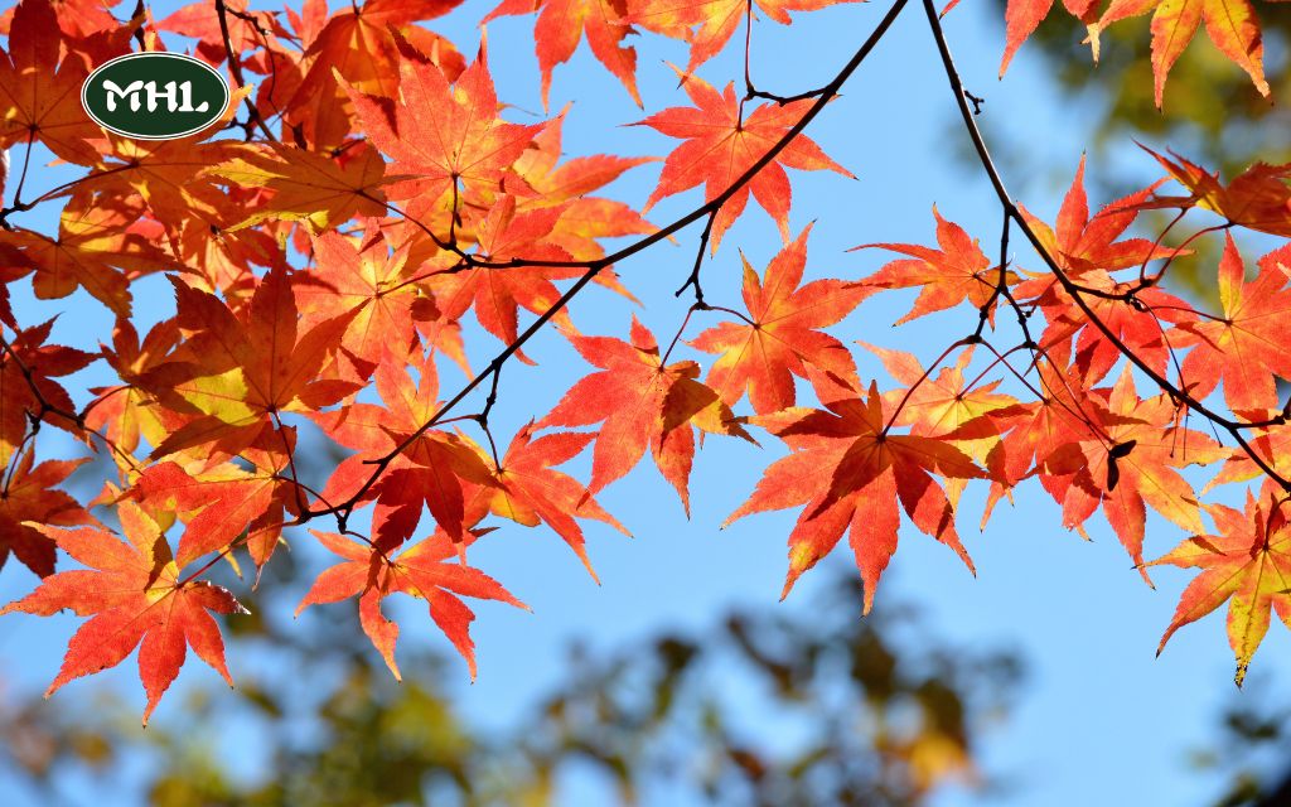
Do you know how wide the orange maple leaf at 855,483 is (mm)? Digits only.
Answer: 66
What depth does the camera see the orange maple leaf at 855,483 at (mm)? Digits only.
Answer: 394
